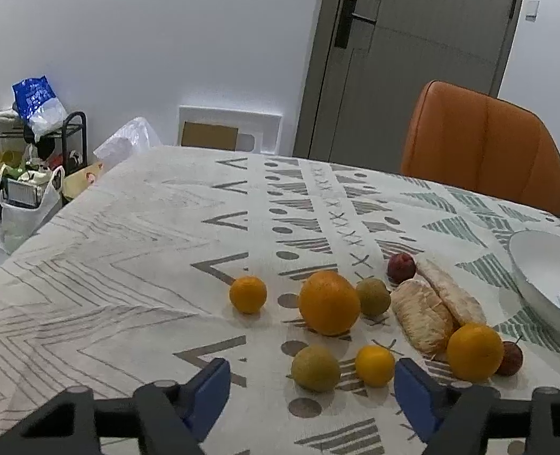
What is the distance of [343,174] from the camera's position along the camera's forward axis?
21.39 inches

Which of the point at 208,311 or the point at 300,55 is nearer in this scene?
the point at 208,311

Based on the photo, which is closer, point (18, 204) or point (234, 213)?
point (234, 213)

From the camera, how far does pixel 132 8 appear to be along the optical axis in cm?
149.0

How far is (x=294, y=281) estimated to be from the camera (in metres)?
0.300

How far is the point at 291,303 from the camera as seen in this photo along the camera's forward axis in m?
0.282

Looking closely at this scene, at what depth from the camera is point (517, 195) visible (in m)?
0.842

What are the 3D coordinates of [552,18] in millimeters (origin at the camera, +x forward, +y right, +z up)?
(1194, 1091, 920)

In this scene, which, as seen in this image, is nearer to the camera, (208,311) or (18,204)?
(208,311)

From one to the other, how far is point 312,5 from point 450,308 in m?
1.604

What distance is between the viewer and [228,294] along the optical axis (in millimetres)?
279

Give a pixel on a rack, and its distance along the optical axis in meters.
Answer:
(19, 156), 1.642 meters

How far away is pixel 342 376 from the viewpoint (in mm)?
226

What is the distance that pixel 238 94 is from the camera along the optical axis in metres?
1.687

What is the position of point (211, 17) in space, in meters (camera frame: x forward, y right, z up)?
(1.530, -0.310, 0.911)

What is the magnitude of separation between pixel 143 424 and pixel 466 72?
193.7 centimetres

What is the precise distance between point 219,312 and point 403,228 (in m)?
0.242

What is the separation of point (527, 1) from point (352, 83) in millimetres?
968

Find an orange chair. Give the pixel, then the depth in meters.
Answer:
[483,150], 0.837 meters
